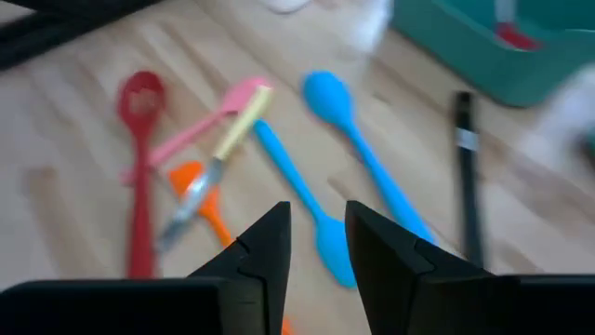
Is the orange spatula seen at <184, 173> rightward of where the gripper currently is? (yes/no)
no
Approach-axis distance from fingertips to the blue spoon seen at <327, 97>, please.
0.279 m from the fingertips.
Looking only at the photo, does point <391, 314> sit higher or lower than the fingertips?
Point <391, 314> is lower in the photo.
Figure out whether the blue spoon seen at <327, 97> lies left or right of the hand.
The answer is right.
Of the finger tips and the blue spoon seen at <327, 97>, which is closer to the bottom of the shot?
The finger tips are nearer the bottom of the shot than the blue spoon seen at <327, 97>.
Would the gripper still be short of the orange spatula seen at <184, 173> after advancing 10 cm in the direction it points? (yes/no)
yes
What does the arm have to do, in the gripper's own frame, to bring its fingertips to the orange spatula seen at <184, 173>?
It's 0.132 m to the left, 0.066 m down and 0.210 m forward in the gripper's frame.
